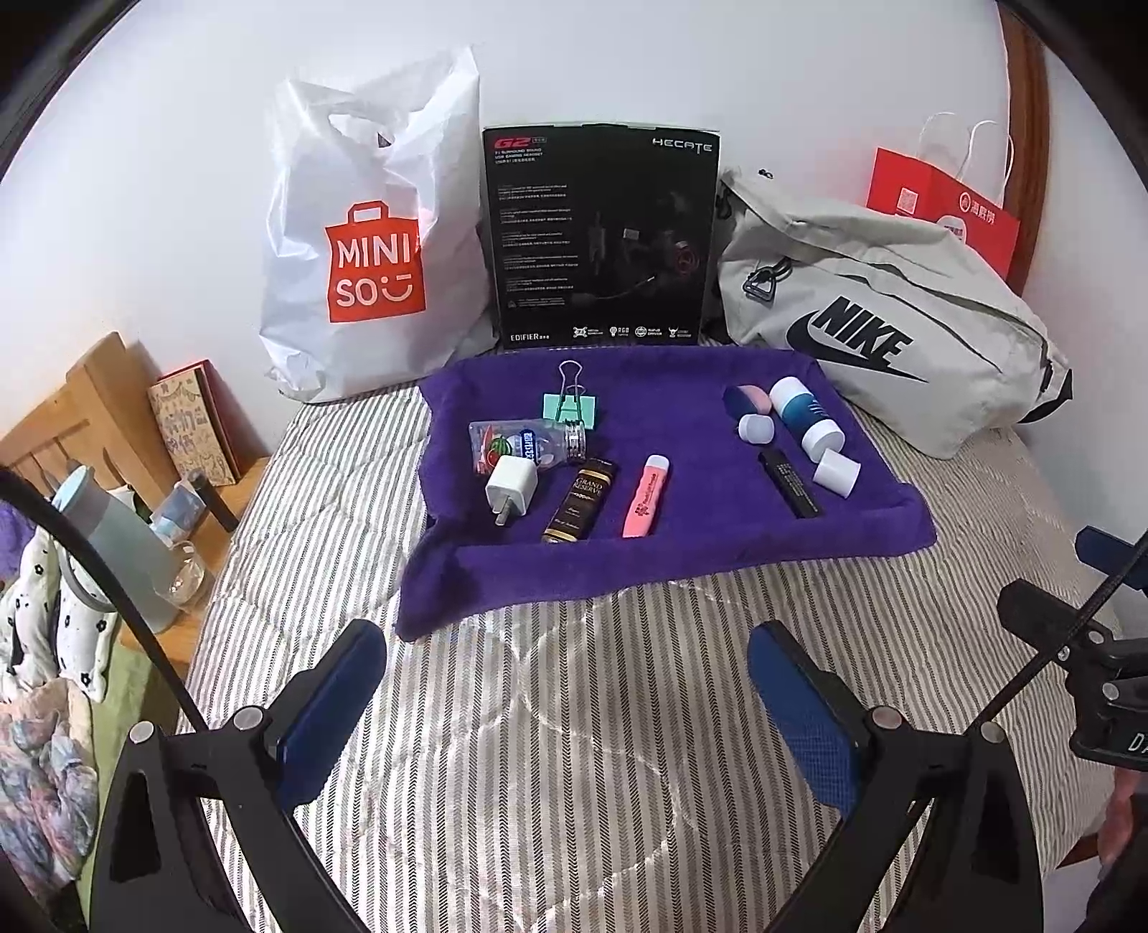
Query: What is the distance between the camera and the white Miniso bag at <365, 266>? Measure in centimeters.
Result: roughly 29.4 centimeters
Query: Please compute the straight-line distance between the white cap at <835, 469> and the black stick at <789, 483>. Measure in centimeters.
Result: roughly 4.0 centimeters
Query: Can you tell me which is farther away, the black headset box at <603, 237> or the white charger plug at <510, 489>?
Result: the black headset box
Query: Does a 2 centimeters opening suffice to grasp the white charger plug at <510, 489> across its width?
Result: no
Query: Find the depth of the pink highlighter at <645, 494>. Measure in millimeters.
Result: roughly 288 millimeters
